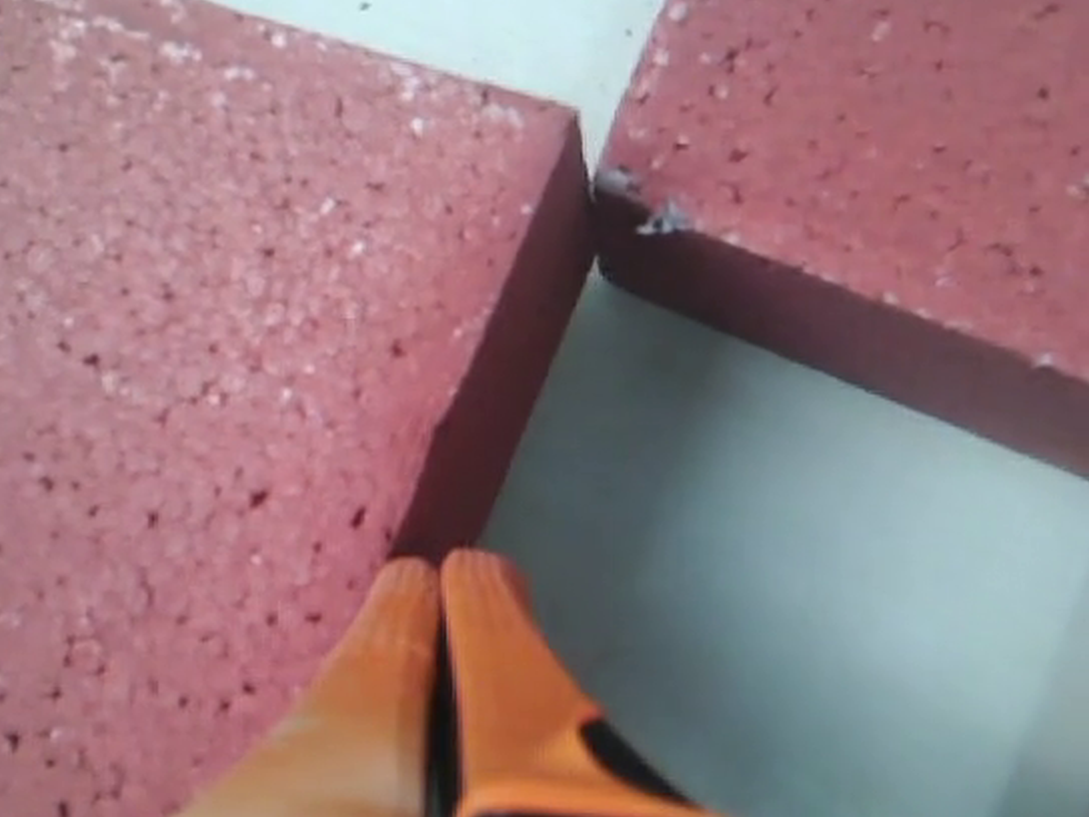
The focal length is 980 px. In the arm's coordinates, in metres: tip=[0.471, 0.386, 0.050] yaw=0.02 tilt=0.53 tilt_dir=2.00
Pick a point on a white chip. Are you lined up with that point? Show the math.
White chip: pixel (667, 219)
Going straight down, the gripper lands at: (518, 585)
Offset right in the image ≈ 0.027 m
Offset up in the image ≈ 0.055 m
Image right, in the arm's axes = (cos(yaw), sin(yaw)) = (cos(0.02), sin(0.02)) = (1.000, 0.020)
Image up, in the arm's axes = (-sin(yaw), cos(yaw)) = (-0.020, 1.000)
Move = offset right × image right + offset up × image up = 0.027 × (1.000, 0.020) + 0.055 × (-0.020, 1.000) = (0.026, 0.056) m
Goal = tip + move = (0.471, 0.386) + (0.026, 0.056) = (0.497, 0.442) m
Length of the move = √(0.026² + 0.056²) = 0.062 m
Lined up (within 0.02 m)? 0.062 ≥ 0.02, so no
